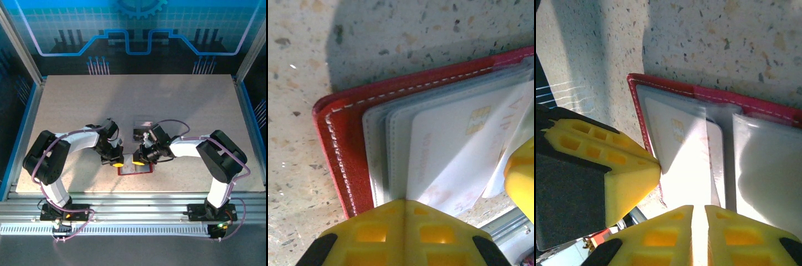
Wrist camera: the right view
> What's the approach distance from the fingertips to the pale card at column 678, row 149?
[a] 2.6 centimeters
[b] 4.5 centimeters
a
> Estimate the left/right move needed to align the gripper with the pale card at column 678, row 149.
Left by 1.0 centimeters.
